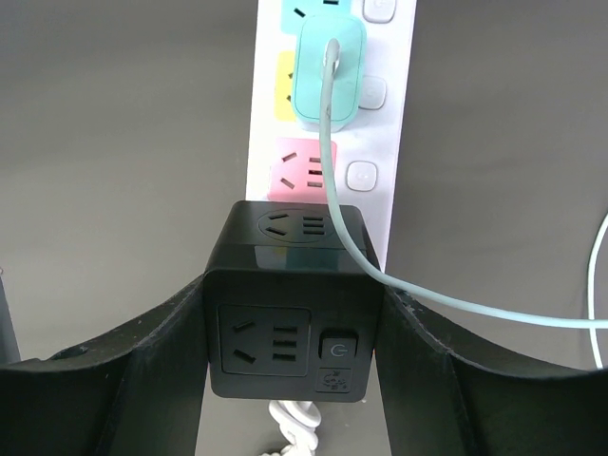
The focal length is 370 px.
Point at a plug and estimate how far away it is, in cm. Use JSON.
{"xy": [292, 308], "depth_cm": 12.1}
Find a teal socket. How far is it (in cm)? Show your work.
Pixel: (345, 28)
Edges: (294, 65), (363, 72)
Span in the image = sqrt((363 - 294)**2 + (72 - 65)**2) = 69 px
Physical span ~ 2.7 cm
Depth = focal length * physical span / span in the image = 370 * 2.7 / 69 = 14.5 cm
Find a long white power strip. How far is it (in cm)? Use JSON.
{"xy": [368, 142], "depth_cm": 19.0}
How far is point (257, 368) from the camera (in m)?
0.13
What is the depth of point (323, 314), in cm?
12.2
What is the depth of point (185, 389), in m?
0.10
